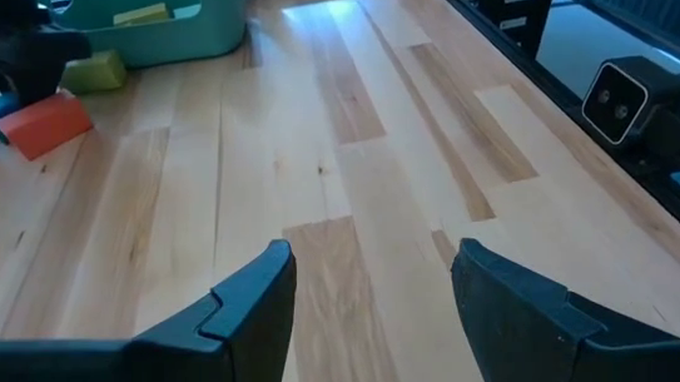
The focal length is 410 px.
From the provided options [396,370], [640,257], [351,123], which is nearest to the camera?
[396,370]

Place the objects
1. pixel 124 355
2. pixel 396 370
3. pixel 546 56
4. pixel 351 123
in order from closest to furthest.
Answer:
pixel 124 355 → pixel 396 370 → pixel 351 123 → pixel 546 56

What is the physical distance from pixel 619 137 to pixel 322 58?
10.87 inches

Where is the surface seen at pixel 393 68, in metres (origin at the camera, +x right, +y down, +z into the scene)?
(0.053, -0.121, 0.399)

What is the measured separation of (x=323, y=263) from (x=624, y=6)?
8.364ft

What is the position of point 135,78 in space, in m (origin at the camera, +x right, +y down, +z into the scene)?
(-0.220, -0.122, 0.431)

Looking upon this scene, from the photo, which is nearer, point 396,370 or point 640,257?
point 396,370

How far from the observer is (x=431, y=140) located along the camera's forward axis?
1.037ft

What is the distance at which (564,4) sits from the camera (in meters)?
2.327

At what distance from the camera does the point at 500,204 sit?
0.265 m

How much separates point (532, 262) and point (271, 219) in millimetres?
163

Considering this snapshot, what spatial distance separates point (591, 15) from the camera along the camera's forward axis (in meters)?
2.196

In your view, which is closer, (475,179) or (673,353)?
(673,353)

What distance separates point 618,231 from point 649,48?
2268mm

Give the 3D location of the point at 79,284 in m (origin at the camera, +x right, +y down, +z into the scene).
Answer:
(-0.161, 0.058, 0.247)

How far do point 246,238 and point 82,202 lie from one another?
14.0 centimetres

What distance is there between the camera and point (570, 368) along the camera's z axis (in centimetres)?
6.1

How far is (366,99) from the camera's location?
1.193ft

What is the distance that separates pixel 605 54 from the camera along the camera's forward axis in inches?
75.55

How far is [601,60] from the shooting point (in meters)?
1.888

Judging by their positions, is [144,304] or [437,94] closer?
[144,304]

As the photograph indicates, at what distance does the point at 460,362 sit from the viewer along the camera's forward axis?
0.196 m

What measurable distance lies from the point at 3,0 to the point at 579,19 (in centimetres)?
254.5
